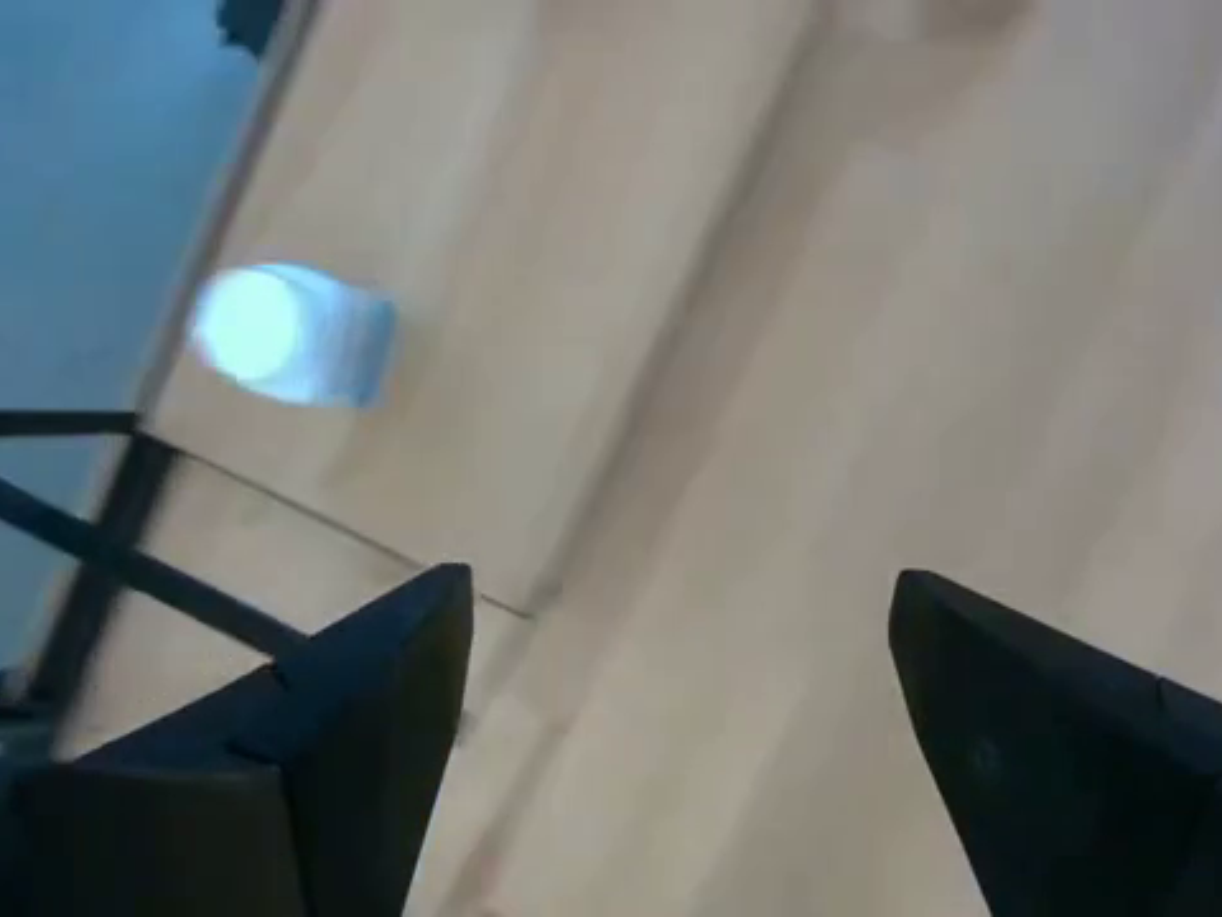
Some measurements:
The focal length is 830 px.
Determine the physical width of the small bottle. Round it. Write numbers in words.
Five centimetres.
